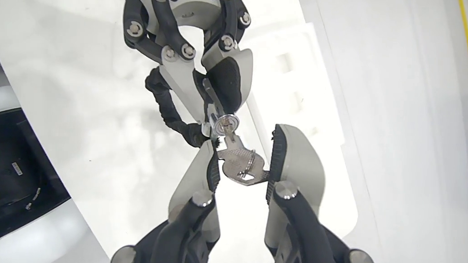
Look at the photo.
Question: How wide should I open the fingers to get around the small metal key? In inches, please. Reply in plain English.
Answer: Just about 1.1 inches.

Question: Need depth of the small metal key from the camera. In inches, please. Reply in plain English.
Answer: Its depth is about 4.7 inches.

